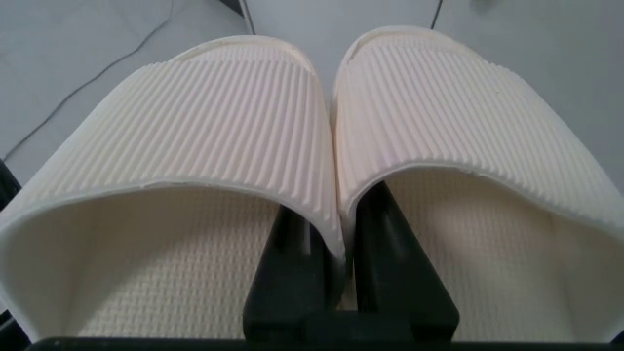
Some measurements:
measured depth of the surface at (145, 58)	91.2 cm.
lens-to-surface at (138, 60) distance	91.7 cm.
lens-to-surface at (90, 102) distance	90.0 cm.
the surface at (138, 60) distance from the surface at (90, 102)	18.1 cm.
